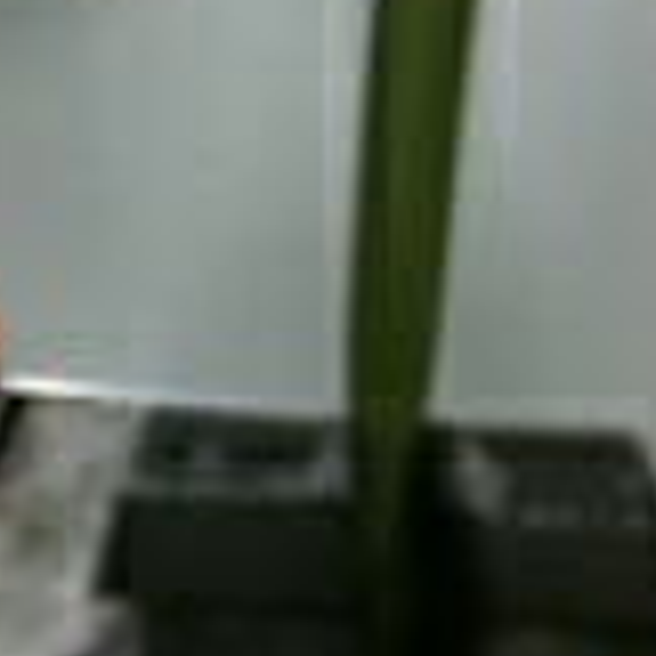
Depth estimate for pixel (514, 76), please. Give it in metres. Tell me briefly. Around 0.362 m.
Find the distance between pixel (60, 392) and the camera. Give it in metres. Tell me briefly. 0.411 m, roughly.
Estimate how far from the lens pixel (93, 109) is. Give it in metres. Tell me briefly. Approximately 0.369 m.
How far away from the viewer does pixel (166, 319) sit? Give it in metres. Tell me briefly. Roughly 0.400 m.
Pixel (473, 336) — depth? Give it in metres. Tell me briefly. The camera is 0.401 m from pixel (473, 336).
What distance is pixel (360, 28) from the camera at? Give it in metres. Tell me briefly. Approximately 0.356 m.
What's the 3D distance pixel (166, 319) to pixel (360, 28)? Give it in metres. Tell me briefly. Approximately 0.113 m.
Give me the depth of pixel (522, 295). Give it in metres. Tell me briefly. It's 0.393 m away.
